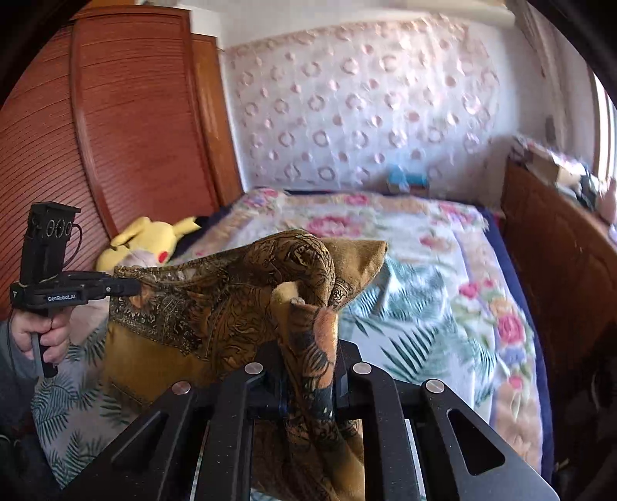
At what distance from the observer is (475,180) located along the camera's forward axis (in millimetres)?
1476

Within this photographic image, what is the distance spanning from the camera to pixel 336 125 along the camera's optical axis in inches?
65.36

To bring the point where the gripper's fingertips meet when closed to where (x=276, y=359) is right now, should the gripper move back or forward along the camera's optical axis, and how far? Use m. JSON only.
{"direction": "back", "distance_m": 0.044}

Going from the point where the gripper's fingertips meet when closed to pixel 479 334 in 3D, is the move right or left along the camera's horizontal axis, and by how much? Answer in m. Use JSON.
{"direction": "right", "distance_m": 0.472}

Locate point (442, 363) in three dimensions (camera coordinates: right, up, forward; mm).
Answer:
(159, -118, 236)

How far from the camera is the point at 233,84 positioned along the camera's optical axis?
163.2cm

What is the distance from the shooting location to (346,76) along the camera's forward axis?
1385 millimetres

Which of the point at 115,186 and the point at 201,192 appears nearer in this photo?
the point at 115,186

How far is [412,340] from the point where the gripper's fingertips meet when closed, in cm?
20.3

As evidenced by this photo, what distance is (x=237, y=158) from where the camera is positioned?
211.1 centimetres

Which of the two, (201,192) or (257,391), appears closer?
(257,391)

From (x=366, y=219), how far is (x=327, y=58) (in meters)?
1.377

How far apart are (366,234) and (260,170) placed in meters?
1.536

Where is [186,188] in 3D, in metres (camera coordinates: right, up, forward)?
(-0.639, 0.393, 1.091)

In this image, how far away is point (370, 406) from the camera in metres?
0.062

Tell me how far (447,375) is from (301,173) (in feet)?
6.693

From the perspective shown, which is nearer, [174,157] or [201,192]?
[174,157]

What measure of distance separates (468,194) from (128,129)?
224.1 centimetres

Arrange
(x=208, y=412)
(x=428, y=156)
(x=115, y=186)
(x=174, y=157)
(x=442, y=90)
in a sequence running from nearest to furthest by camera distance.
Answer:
(x=208, y=412) < (x=115, y=186) < (x=174, y=157) < (x=442, y=90) < (x=428, y=156)

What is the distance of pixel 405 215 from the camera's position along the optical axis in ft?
3.598

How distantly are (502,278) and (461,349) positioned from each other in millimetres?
678

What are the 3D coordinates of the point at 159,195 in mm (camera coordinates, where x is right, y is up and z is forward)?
(-702, 324, 938)

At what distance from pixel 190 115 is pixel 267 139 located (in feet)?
3.359

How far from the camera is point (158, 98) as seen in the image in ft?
2.505

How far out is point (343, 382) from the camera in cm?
7.4

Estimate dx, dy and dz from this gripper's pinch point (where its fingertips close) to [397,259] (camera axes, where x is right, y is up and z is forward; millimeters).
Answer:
(322, 54, 713)

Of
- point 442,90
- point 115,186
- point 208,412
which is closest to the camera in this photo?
point 208,412
